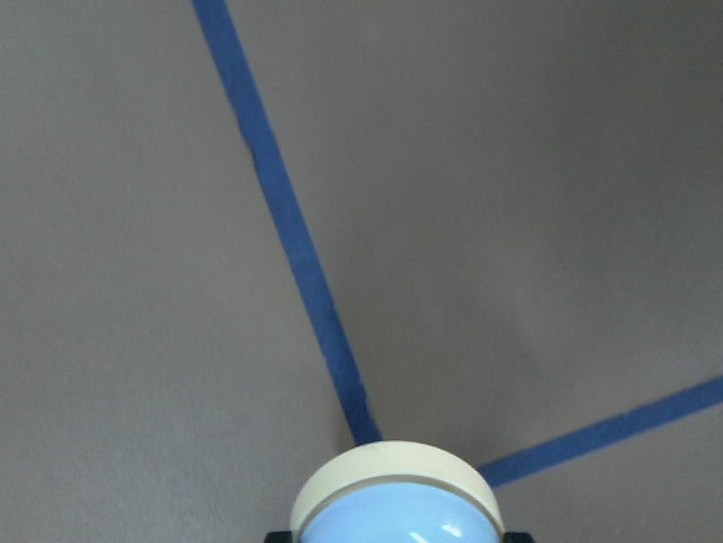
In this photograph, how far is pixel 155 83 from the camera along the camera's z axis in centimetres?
21.8

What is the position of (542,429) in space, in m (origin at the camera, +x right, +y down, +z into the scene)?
(0.076, 0.065, 0.222)

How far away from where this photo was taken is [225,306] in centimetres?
22.0

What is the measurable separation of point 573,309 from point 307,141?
0.133 metres

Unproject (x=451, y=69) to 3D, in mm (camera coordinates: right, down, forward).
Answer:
(38, -87, 222)

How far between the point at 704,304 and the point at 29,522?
0.995 ft

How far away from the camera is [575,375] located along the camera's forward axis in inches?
8.82

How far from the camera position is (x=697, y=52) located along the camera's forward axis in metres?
0.225

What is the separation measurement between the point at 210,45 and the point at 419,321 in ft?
0.474

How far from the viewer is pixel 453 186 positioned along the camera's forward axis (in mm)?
223

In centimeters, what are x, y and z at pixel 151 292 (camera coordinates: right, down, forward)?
(-8.8, 0.7, 22.0)

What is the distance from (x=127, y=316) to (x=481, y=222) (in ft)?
0.507

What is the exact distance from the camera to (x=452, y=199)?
22.3 centimetres

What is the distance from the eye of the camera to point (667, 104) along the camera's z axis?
226 mm

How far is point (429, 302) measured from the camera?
223mm

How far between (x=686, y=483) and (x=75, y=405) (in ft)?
0.852

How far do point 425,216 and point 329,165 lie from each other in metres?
0.046

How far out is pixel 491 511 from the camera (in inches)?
5.75
